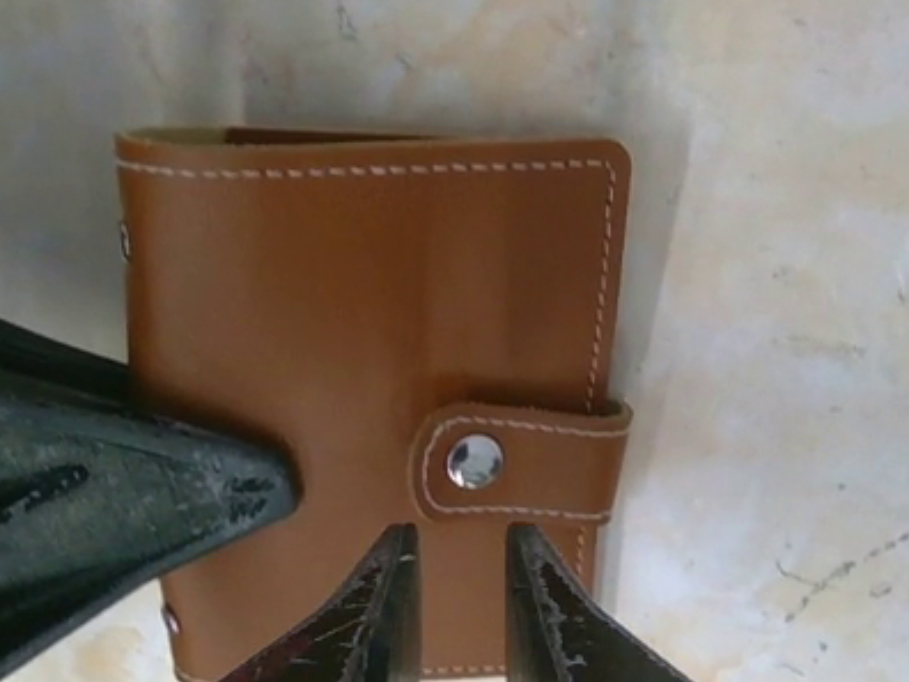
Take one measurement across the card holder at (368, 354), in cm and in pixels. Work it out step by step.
True span ≈ 7.8 cm
Edge pixels: (173, 408), (625, 404)
Span in the image = sqrt((625 - 173)^2 + (408 - 404)^2) = 452 px
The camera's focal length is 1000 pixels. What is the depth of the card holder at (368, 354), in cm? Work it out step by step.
Distance from the camera = focal length * true span / span in the image = 1000 * 7.8 / 452 = 17.3 cm
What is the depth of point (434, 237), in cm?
15.4
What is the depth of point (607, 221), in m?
0.16
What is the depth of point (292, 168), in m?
0.14
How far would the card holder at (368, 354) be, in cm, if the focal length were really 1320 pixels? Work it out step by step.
Distance from the camera = focal length * true span / span in the image = 1320 * 7.8 / 452 = 22.8 cm
